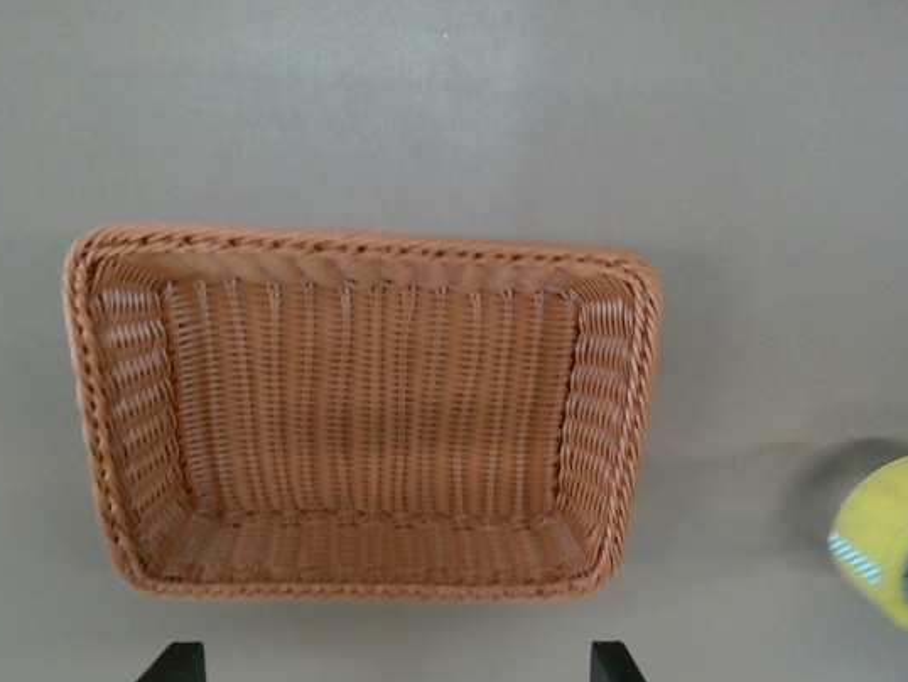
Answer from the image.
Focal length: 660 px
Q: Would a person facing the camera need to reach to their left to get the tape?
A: yes
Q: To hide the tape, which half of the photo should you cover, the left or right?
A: right
